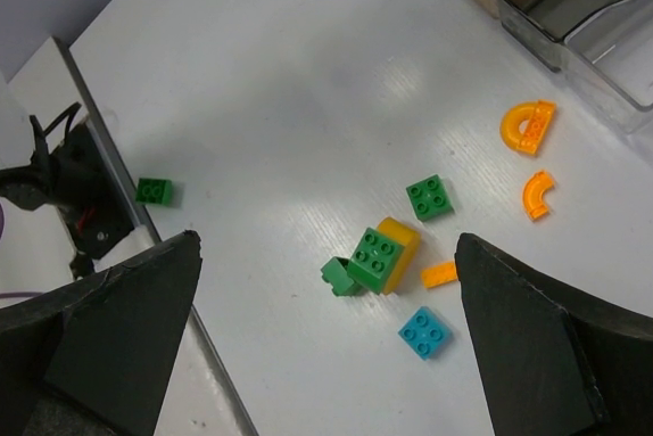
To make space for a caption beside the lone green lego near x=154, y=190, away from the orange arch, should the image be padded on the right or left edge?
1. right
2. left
2.
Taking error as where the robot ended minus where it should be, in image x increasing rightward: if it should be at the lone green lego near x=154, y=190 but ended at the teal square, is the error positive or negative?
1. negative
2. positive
2.
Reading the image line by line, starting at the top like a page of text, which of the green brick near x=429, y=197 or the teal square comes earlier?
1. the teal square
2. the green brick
2.
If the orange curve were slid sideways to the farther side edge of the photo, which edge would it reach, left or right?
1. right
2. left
2.
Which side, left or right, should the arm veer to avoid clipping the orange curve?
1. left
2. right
1.
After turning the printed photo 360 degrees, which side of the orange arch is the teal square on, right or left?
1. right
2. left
2.
